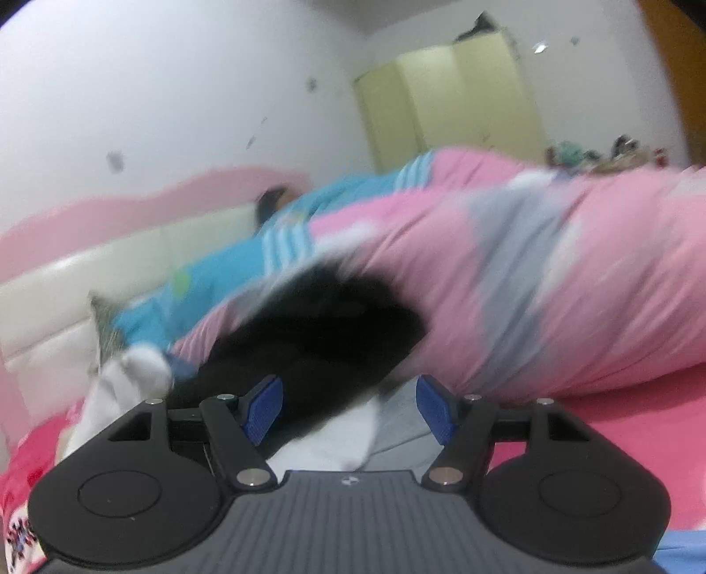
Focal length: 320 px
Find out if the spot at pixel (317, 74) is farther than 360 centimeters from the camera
Nope
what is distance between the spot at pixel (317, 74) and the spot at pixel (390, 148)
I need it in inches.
25.5 inches
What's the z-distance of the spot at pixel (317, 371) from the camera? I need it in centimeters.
29.0 centimeters
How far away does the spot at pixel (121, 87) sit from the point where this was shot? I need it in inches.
30.7 inches
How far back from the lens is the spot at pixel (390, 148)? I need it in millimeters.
1875 millimeters
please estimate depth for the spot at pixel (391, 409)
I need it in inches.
12.0 inches
